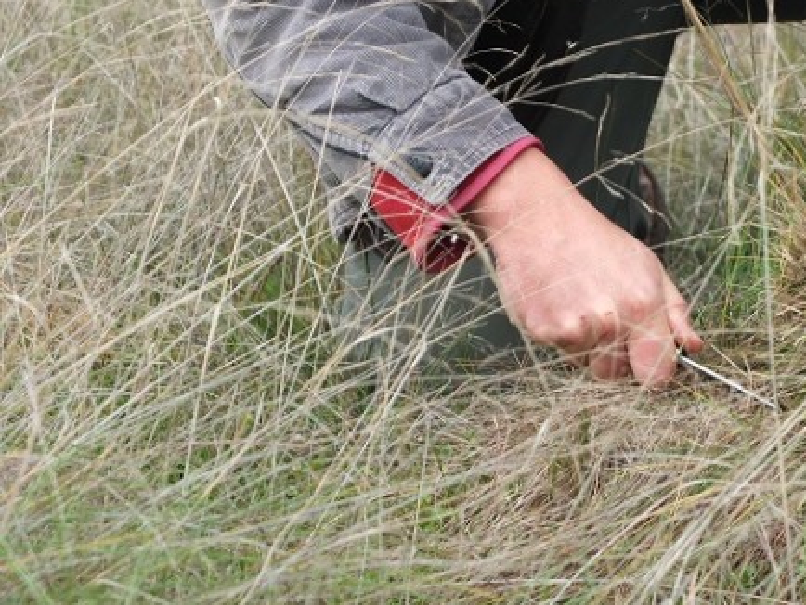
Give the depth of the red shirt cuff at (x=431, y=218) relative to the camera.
152.6 centimetres
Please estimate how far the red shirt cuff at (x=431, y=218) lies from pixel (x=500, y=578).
21.9 centimetres
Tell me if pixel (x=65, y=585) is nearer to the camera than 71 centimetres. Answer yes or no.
no
